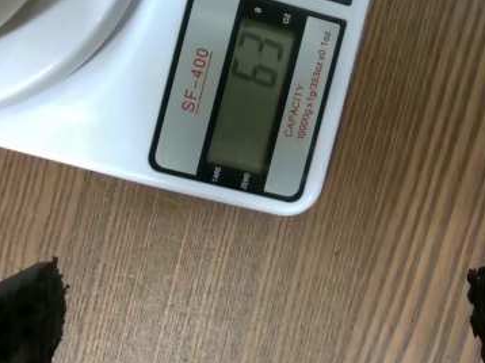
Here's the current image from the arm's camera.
jaw alignment to the display: 9 mm to the left, 15 mm up
the display offset from fingertips along pointing direction: 73 mm
